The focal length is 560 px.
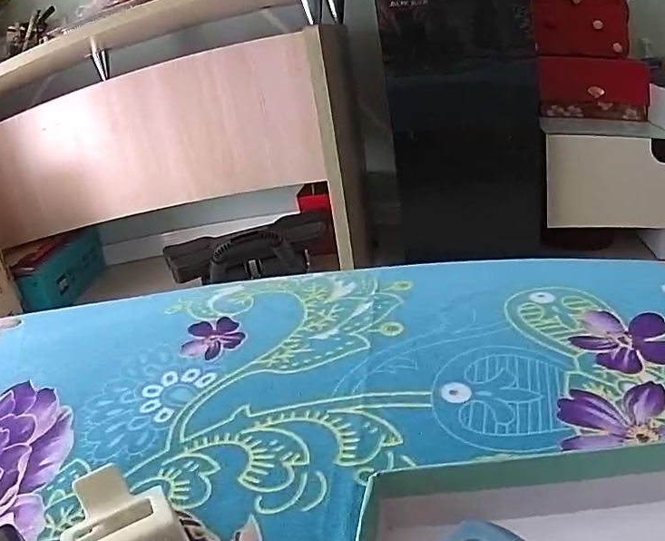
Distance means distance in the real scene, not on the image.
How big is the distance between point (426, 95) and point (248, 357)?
37.94 inches

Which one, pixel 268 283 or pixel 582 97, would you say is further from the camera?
pixel 582 97

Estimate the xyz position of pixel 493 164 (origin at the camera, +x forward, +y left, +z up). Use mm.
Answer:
(1184, -347, 246)

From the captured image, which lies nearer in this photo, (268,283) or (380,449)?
(380,449)

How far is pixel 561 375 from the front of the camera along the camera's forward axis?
265 millimetres

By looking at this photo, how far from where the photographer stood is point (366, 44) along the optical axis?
52.80 inches

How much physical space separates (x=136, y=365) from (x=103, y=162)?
4.225 feet

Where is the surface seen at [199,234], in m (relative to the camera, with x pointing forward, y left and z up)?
(1.700, 0.409, 0.122)

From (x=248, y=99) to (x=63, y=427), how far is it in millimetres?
1182

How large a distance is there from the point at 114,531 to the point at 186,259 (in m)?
1.169

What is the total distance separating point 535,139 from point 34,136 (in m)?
1.311

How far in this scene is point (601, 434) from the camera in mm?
224

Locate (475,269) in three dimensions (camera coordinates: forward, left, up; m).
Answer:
(0.371, -0.096, 0.003)

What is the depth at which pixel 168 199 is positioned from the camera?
149.8 centimetres

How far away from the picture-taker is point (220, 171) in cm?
144.8

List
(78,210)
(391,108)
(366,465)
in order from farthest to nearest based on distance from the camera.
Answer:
(78,210) > (391,108) > (366,465)

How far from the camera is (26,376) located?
1.177 ft

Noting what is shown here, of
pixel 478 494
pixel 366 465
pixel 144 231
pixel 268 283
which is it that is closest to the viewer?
pixel 478 494

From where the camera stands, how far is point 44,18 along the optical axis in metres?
1.415

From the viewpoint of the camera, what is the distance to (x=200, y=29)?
58.03 inches

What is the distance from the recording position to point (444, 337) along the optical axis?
1.002 feet

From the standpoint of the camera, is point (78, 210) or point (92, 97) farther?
point (78, 210)

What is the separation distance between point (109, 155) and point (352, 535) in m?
1.457
